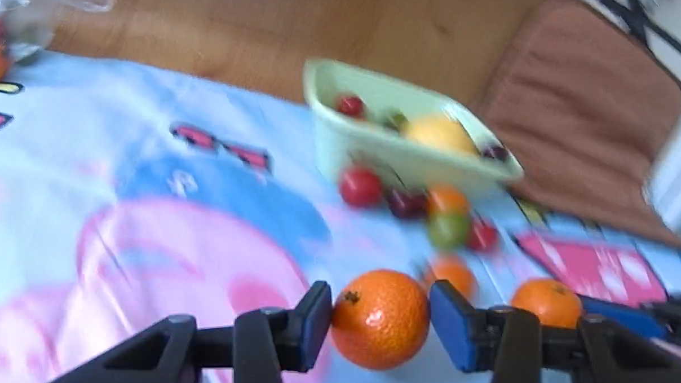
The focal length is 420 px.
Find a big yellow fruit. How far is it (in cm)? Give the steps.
Location: (440, 132)
Opposite edges: (408, 122), (472, 141)
Apparent size = √((472 − 408)² + (141 − 122)²) = 67 px
Real size ≈ 5.1 cm
Depth = focal length × real size ÷ apparent size = 420 × 5.1 ÷ 67 = 32.0 cm
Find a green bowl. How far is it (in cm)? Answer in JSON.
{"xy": [343, 142], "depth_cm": 27.2}
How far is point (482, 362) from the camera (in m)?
0.103
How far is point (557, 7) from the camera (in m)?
0.431
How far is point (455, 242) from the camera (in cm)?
26.6
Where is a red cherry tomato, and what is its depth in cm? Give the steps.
Location: (359, 185)
Opposite edges: (339, 186), (382, 186)
Apparent size = 382 − 339 = 43 px
Real size ≈ 2.8 cm
Depth = focal length × real size ÷ apparent size = 420 × 2.8 ÷ 43 = 27.3 cm
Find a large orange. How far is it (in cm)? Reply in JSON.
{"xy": [381, 315], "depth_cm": 14.0}
